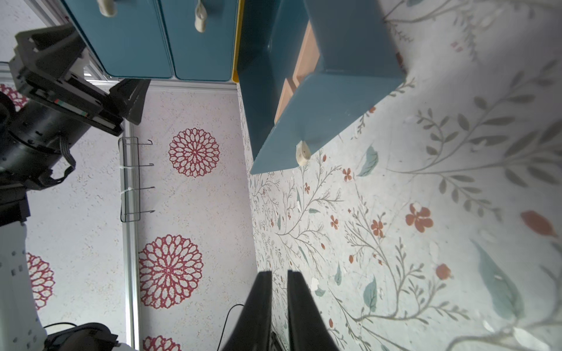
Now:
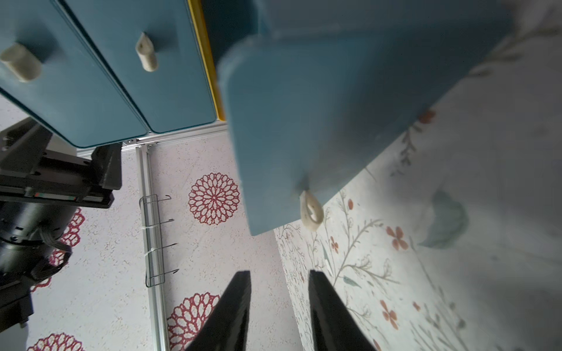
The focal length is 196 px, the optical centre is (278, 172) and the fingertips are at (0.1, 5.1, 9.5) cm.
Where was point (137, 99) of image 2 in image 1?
[175, 48]
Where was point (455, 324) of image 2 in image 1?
[364, 212]
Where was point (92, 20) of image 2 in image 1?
out of view
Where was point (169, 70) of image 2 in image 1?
[209, 32]
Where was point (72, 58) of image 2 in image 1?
[139, 3]
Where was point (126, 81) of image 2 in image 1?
[172, 32]
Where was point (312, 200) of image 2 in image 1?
[305, 147]
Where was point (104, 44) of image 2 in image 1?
[168, 0]
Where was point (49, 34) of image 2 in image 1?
out of view
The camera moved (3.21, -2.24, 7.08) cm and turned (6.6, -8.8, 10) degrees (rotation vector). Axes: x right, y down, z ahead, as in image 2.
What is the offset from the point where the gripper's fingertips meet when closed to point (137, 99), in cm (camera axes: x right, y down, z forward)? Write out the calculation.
Match in image 1: (175, 48)
Lens distortion: small
With the camera's turn undone = (175, 48) rotated by (-6.6, 8.8, -10) degrees = (200, 99)
Disparity in x = 200 - 137 = 63 px
Pixels from centre = 200 - 278 = -78 px
Depth = (focal length · move right - pixels from centre · move ahead) / disparity = (196 · 3.21 - (-78) · 7.08) / 63 = (629.16 - (-552.24)) / 63 = 1181.4 / 63 = 18.8 cm
Right of the camera ≈ -13.6 cm
Down from the camera ≈ -6.5 cm
From the fingertips = (right, down, depth) - fingertips = (-13.6, -6.5, 18.8) - (0.1, 5.1, 9.5) = (-13.7, -11.6, 9.3) cm
Between the fingers? no
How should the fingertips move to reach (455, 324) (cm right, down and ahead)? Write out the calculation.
Match in image 1: (364, 212)
Lens distortion: small
With the camera's turn undone = (364, 212) rotated by (-6.6, 8.8, -10) degrees = (415, 220)
Disparity in y = 220 - 324 = -104 px
Pixels from centre = 220 - 172 = 48 px
Depth = (focal length · move down - pixels from centre · move ahead) / disparity = (196 · (-2.24) - 48 · 7.08) / (-104) = (-439.04 - 339.84) / (-104) = -778.88 / (-104) = 7.5 cm
Right of the camera ≈ 6.8 cm
Down from the camera ≈ 5.4 cm
From the fingertips = (right, down, depth) - fingertips = (6.8, 5.4, 7.5) - (0.1, 5.1, 9.5) = (6.7, 0.3, -2.0) cm
Between the fingers? no
